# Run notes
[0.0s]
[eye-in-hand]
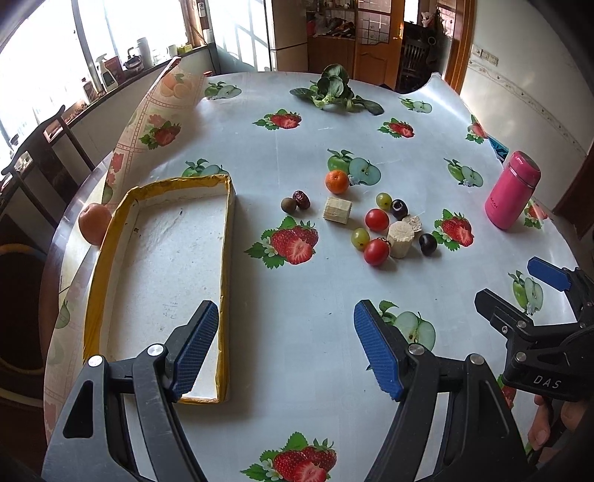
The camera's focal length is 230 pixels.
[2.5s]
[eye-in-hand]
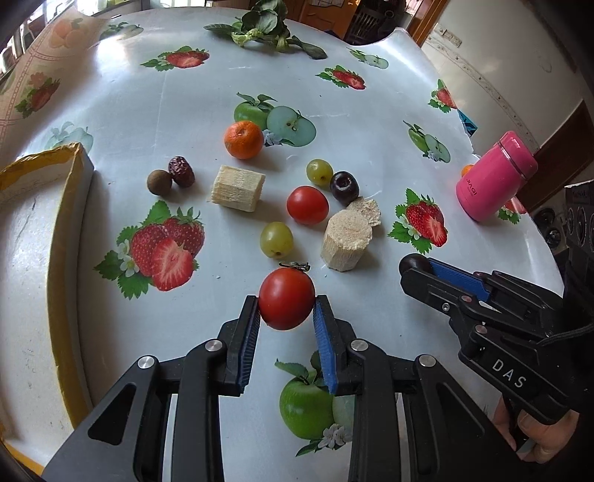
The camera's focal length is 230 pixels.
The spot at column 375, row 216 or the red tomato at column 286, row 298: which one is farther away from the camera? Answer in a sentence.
Comparing the spot at column 375, row 216 with the red tomato at column 286, row 298, the object at greater depth is the spot at column 375, row 216.
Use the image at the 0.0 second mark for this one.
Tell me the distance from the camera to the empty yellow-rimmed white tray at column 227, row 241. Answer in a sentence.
The empty yellow-rimmed white tray at column 227, row 241 is at a depth of 10.2 inches.
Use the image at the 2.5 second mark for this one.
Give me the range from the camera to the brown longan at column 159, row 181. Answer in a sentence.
The distance from the camera to the brown longan at column 159, row 181 is 6.1 inches.
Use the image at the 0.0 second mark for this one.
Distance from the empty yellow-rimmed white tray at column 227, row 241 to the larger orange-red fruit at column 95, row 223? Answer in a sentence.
Taking depth into account, the larger orange-red fruit at column 95, row 223 and the empty yellow-rimmed white tray at column 227, row 241 are 9.9 inches apart.
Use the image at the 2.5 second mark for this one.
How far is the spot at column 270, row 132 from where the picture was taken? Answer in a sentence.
The spot at column 270, row 132 lies at roughly 8.5 inches from the camera.
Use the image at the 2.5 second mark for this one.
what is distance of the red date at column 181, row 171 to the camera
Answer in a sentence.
The distance between the camera and the red date at column 181, row 171 comes out to 6.3 inches.
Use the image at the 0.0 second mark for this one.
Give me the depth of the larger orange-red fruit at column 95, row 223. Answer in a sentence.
The camera depth at the larger orange-red fruit at column 95, row 223 is 11.1 inches.
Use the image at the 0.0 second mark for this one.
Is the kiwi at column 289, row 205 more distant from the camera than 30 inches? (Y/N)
N.
